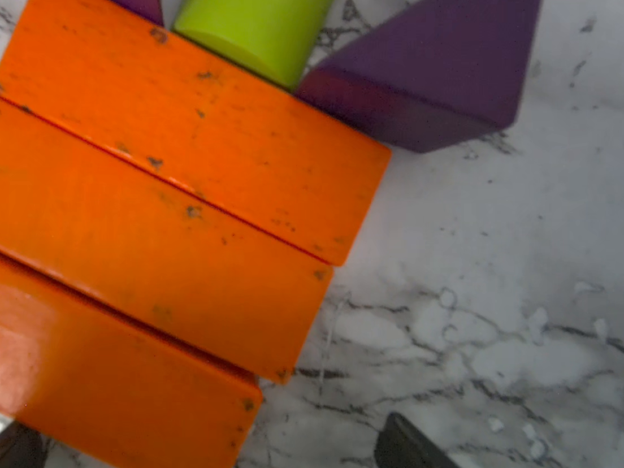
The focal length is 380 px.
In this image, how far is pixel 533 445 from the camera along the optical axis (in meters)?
0.12

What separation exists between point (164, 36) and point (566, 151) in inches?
4.44

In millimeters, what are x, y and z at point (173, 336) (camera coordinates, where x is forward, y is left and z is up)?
(81, 31, -22)

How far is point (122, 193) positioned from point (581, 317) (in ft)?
0.42

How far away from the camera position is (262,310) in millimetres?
87

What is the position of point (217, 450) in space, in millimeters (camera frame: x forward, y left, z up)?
(84, 22, -46)

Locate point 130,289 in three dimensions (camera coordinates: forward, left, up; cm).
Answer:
(7.8, 4.0, -1.2)

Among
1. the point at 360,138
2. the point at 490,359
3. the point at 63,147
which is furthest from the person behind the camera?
the point at 490,359

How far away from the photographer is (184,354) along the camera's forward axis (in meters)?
0.08

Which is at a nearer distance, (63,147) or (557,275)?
(63,147)

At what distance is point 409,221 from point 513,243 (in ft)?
0.10

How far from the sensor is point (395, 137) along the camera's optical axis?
0.10m

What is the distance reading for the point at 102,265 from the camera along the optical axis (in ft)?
0.25

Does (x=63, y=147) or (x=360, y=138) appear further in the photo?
(x=360, y=138)

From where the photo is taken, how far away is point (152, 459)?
8.0cm

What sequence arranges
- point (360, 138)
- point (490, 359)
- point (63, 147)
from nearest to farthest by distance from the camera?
point (63, 147) < point (360, 138) < point (490, 359)

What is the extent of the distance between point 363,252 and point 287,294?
0.096ft

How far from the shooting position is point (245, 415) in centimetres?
8.6

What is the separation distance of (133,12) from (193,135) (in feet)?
0.10

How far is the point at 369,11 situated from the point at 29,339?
0.378 ft

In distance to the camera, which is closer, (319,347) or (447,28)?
(447,28)

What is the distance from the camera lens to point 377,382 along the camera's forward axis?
11.1cm

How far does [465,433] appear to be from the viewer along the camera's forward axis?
0.12 m
